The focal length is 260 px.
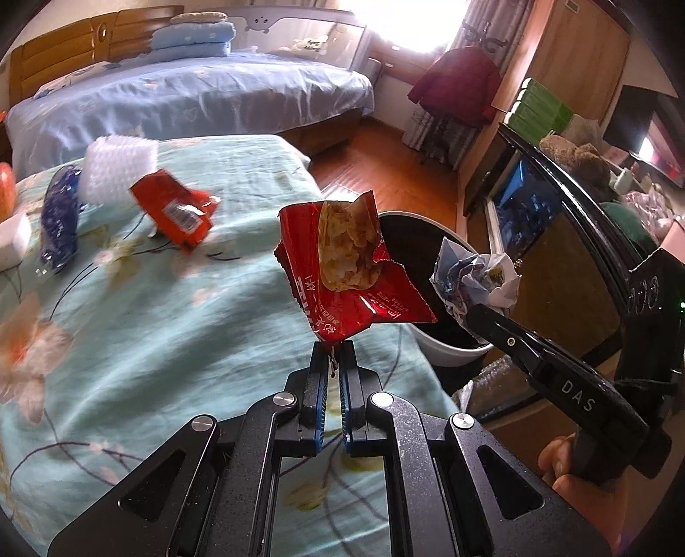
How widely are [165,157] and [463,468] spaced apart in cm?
37.1

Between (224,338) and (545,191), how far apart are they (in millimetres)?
838

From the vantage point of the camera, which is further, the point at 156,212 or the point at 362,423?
the point at 156,212

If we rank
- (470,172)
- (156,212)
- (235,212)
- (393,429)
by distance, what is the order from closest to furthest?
(393,429) → (156,212) → (235,212) → (470,172)

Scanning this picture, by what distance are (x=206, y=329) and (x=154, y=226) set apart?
11.3cm

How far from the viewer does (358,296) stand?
0.349 feet

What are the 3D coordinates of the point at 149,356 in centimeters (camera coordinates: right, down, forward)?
(-10.6, 4.4, 12.6)

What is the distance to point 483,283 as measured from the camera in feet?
0.490

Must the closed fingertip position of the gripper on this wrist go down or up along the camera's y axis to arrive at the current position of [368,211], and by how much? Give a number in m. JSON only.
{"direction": "up", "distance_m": 0.066}

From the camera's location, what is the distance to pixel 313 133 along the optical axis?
1.075 meters

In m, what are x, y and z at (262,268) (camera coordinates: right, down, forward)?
(-0.048, -0.009, 0.183)

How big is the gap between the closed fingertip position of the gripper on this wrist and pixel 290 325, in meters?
0.045

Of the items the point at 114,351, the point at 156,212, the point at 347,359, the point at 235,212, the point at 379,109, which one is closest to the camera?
the point at 347,359

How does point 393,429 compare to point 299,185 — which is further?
point 299,185

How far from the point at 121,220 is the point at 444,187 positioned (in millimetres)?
1911

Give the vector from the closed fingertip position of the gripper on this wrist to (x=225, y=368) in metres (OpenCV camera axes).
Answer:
(-0.059, 0.015, 0.007)

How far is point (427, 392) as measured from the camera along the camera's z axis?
15.6 centimetres

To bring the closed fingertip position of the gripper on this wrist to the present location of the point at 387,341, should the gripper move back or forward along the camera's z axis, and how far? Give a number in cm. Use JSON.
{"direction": "forward", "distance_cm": 4.0}

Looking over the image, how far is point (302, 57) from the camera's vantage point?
136.9cm

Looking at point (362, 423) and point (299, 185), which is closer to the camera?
point (362, 423)

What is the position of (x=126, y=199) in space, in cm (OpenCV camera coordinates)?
(-17.9, -7.2, 17.4)

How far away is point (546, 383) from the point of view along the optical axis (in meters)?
0.082

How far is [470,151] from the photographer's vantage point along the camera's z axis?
1677 mm

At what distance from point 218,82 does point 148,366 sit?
0.680 metres

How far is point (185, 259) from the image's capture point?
175 mm

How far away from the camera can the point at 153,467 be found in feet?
0.141

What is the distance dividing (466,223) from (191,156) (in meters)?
1.172
